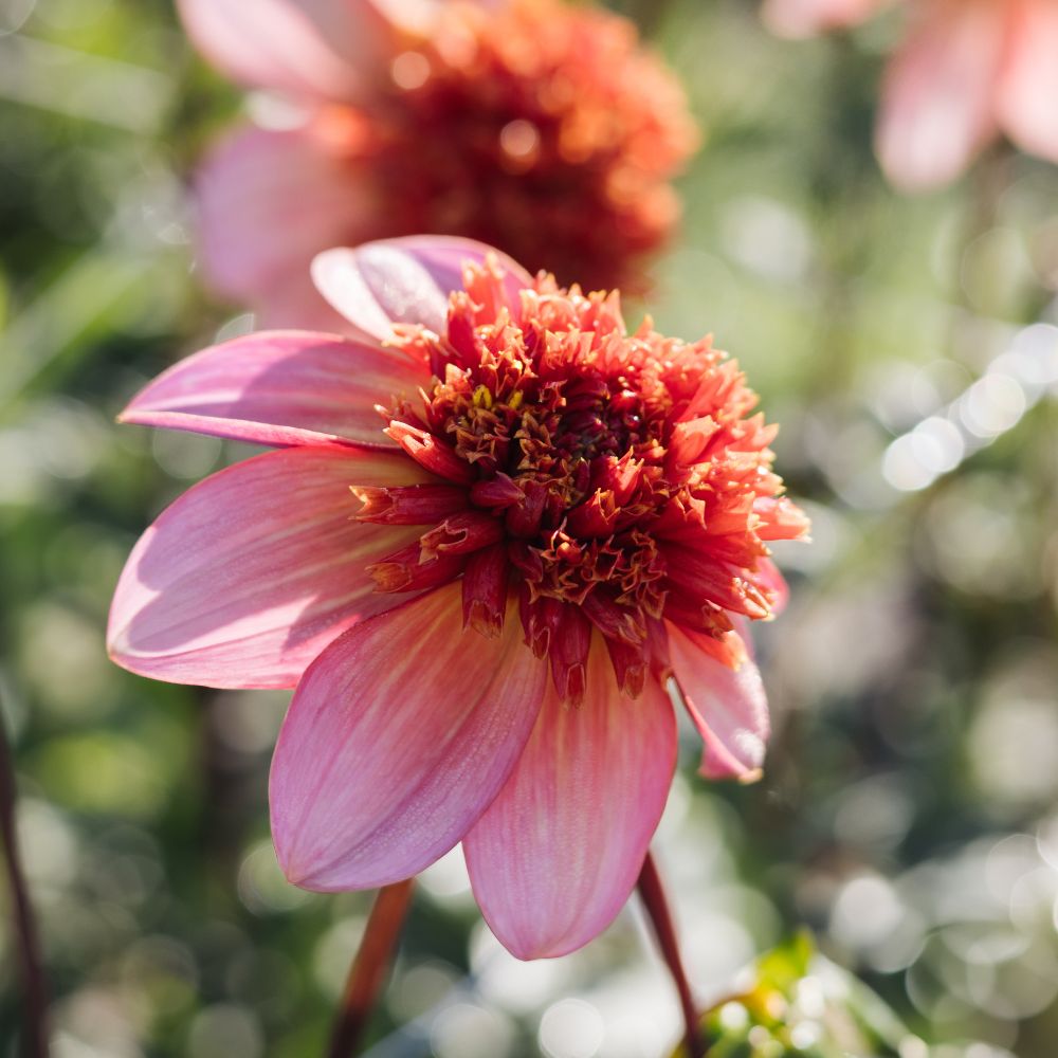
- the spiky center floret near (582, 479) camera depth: 18.4 cm
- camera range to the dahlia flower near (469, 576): 18.1 cm
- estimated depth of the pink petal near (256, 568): 18.0 cm
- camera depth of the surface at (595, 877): 17.3 cm
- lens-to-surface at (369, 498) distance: 17.8 cm
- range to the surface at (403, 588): 17.8 cm
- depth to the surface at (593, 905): 17.2 cm
